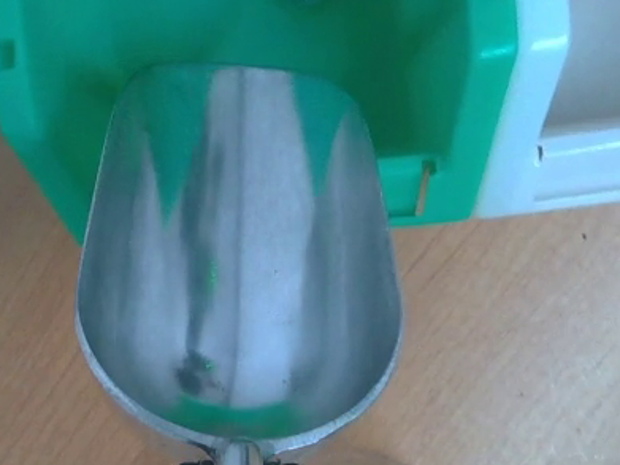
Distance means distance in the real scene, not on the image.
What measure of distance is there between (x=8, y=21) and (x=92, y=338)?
0.275 ft

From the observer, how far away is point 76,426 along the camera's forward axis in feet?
0.747

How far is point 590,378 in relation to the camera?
9.13 inches

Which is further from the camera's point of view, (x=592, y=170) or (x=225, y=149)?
(x=592, y=170)

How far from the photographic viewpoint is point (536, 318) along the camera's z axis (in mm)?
230

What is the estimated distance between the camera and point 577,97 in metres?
0.222

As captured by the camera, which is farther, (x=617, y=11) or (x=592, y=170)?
(x=617, y=11)

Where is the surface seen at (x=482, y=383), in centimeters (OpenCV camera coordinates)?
(6.2, 5.5, 23.1)

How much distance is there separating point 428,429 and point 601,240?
90mm

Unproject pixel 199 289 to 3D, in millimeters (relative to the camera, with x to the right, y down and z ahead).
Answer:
(-22, 11, 120)

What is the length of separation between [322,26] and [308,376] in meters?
0.141

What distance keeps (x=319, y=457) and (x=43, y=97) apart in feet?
0.524

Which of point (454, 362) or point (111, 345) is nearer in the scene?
point (111, 345)

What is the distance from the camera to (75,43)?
18.1cm

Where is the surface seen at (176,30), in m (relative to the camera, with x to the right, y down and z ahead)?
(-0.046, -0.070, 0.216)

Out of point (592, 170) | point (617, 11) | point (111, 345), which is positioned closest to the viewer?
point (111, 345)

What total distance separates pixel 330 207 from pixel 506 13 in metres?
0.058

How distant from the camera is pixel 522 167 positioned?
0.177 m

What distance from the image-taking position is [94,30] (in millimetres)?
201

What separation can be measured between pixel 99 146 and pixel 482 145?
11.1 centimetres

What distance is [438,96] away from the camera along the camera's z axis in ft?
0.574

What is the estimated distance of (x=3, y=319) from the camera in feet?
0.735

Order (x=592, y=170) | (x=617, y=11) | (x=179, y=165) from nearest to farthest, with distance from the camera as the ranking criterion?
1. (x=179, y=165)
2. (x=592, y=170)
3. (x=617, y=11)
